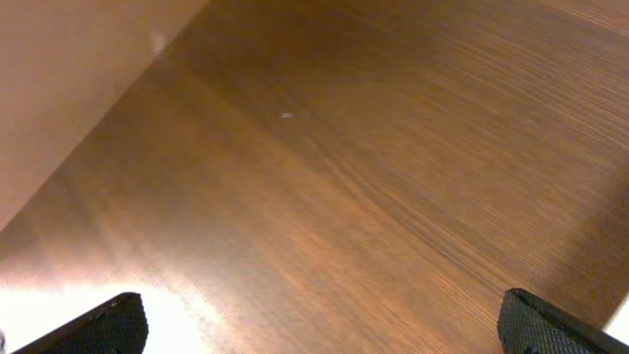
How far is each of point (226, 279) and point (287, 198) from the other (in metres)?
0.102

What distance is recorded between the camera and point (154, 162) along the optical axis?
466 millimetres

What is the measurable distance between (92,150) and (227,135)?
0.205m

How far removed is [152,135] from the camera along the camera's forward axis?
0.483 m

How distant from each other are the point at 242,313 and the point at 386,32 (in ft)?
1.111

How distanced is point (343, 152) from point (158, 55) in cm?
32.2

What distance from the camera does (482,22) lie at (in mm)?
391

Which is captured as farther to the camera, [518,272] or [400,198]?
[400,198]

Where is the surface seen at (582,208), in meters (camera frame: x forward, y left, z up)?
(0.302, -0.223, -0.026)

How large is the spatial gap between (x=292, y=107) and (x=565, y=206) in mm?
287

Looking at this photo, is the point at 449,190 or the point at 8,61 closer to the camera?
the point at 449,190

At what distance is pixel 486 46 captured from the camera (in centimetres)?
38.0

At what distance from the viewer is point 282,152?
41.3 centimetres

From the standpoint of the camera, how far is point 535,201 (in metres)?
0.316

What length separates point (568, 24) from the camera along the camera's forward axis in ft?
1.180

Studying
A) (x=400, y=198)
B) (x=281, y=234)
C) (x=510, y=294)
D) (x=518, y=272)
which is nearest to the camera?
(x=510, y=294)

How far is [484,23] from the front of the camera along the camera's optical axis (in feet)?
1.279

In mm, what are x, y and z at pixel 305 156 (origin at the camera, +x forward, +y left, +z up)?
(402, 9, 22)

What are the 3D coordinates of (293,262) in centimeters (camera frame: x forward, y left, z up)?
(36.6, 2.1, -8.3)

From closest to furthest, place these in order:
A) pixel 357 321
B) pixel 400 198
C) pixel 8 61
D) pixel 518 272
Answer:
pixel 518 272 < pixel 357 321 < pixel 400 198 < pixel 8 61

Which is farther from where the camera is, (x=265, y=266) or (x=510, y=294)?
(x=265, y=266)

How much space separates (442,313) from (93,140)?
1.589 feet

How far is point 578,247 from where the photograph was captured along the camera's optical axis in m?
0.293
